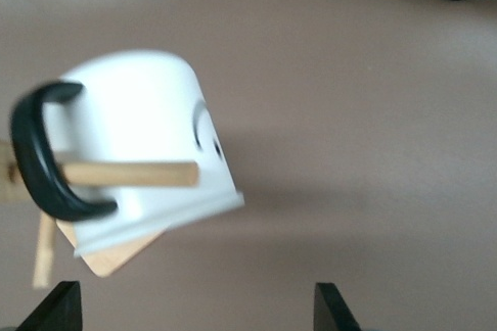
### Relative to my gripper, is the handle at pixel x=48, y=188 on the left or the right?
Left

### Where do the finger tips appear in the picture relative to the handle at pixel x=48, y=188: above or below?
Below

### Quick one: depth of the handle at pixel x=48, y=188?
Roughly 15.2 cm

